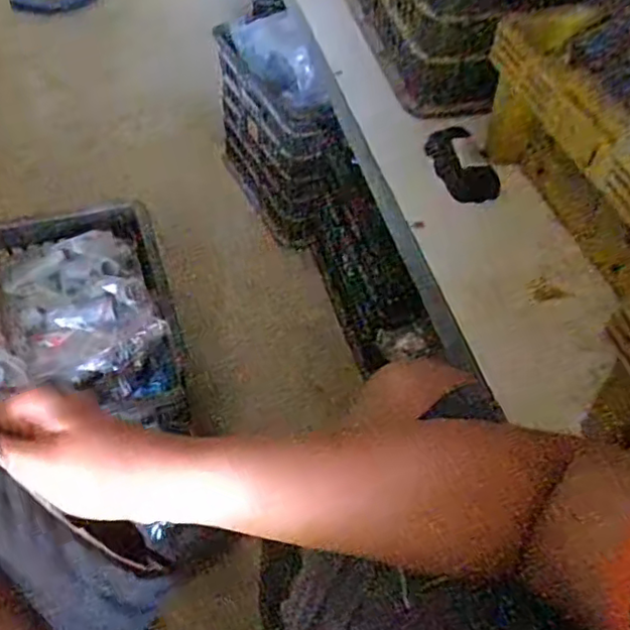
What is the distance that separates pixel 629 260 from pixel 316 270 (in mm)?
695

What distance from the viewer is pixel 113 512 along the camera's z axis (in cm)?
33.2

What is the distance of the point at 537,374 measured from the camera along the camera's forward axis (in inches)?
24.85

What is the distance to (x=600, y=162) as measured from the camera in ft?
1.91

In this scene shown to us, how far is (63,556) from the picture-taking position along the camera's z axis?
1.019ft

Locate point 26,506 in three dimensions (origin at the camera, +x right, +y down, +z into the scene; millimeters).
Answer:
(-148, 98, 300)

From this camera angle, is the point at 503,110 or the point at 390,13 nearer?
the point at 503,110

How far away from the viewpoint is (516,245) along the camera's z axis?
696 millimetres

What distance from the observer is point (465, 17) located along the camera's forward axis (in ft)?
2.43

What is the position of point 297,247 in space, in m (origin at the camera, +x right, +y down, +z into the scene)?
(-0.039, -0.120, 1.214)

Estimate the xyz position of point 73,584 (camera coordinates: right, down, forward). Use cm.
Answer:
(-13.1, 14.6, 31.6)

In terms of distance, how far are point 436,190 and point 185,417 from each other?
1.307 feet

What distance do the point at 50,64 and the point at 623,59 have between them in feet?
6.53

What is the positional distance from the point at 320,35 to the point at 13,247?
537 millimetres

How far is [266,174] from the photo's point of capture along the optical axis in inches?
49.23

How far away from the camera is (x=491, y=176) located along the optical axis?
2.370ft

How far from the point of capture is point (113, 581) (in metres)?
0.33

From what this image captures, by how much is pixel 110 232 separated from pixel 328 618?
26.02 inches

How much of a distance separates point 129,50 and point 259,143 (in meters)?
1.26

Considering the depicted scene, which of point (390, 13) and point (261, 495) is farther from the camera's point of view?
point (390, 13)

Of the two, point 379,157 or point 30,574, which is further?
point 379,157

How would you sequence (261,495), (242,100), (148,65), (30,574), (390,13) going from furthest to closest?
(148,65), (242,100), (390,13), (261,495), (30,574)

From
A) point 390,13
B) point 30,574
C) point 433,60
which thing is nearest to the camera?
point 30,574
